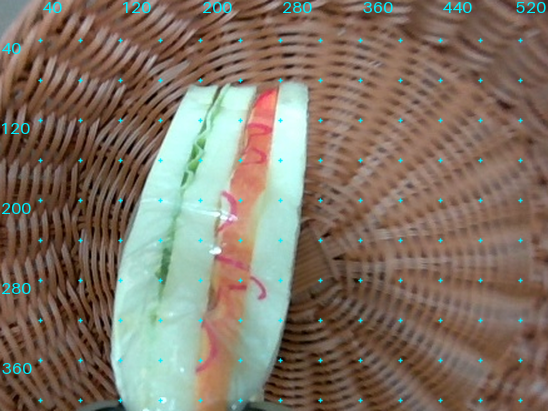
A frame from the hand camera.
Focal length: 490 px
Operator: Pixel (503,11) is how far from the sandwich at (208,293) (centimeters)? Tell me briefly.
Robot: ~14.8 cm
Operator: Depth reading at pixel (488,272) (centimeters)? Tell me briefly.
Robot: It's about 22.3 cm away.
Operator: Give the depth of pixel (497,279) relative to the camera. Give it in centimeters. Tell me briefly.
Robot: Pixel (497,279) sits about 22.3 cm away.
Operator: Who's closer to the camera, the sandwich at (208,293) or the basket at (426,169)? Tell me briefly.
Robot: The sandwich, it seems.
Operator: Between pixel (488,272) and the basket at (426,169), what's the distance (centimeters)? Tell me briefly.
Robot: The distance is about 5.5 cm.
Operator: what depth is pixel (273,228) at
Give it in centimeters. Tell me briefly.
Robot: It's about 14.3 cm away.
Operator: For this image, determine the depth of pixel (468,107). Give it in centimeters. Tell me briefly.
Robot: Maybe 21.3 cm.
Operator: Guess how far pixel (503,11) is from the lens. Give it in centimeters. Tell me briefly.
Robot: Approximately 18.5 cm.
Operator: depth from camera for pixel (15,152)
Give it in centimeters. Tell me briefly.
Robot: 19.9 cm from the camera.
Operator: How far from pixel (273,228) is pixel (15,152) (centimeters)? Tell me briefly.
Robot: Somewhere around 12.7 cm.
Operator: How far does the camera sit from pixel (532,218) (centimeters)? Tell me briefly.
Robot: About 21.9 cm.
